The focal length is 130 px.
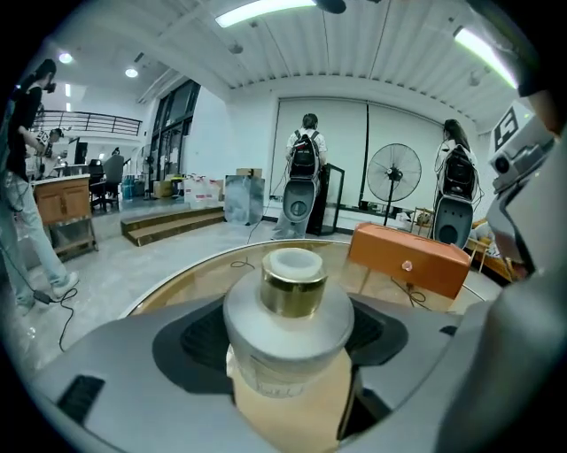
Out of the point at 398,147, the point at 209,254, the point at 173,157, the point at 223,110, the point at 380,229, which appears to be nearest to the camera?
the point at 380,229

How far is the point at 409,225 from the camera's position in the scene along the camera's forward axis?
6.234 feet

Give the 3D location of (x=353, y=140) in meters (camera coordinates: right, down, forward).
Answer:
(1.205, -1.556, 1.985)

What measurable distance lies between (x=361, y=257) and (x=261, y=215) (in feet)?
7.72

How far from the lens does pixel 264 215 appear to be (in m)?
2.69

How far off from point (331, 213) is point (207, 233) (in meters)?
1.83

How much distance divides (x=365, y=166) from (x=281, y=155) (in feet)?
5.18

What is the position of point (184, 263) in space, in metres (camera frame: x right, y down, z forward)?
(-0.809, 0.287, 0.902)

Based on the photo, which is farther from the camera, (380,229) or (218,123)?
(218,123)

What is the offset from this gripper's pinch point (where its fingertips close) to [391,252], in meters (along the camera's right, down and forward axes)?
(0.203, -0.003, 0.117)

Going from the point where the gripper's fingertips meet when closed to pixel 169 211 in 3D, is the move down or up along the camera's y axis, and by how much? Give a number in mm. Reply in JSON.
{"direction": "up", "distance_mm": 293}

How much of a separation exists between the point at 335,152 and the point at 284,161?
0.96 m

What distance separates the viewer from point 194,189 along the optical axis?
2.07 metres

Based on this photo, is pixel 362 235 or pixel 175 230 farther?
pixel 175 230

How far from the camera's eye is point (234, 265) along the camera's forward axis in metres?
0.24

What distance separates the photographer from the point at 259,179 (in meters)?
2.16

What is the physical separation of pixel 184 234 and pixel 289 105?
2.94m

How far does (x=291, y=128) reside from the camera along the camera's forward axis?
2.25 m

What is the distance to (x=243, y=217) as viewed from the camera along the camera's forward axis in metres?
2.11

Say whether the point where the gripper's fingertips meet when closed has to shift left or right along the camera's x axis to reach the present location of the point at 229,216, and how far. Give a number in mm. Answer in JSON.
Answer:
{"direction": "left", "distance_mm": 983}

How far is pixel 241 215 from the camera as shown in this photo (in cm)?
211.4

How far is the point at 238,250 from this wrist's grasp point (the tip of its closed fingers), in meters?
0.18

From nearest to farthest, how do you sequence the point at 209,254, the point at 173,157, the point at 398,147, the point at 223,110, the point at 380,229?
the point at 380,229
the point at 209,254
the point at 398,147
the point at 223,110
the point at 173,157

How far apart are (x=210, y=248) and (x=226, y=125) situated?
9.168ft

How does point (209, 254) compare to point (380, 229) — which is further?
point (209, 254)

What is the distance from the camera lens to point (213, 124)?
2462 millimetres

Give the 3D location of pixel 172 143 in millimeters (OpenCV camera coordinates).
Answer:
(-3903, -2883, 3317)
